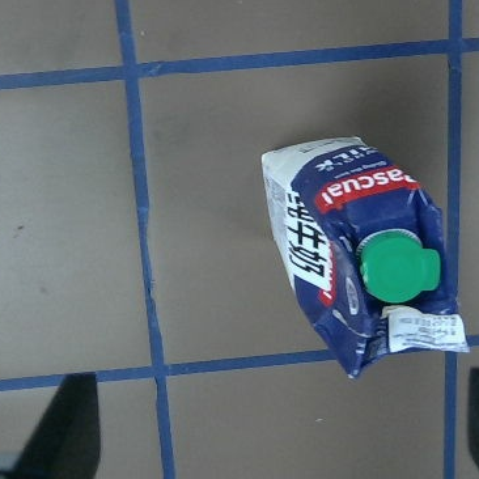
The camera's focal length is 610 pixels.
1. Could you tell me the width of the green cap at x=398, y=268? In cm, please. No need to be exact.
4 cm
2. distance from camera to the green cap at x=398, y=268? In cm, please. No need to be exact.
27 cm
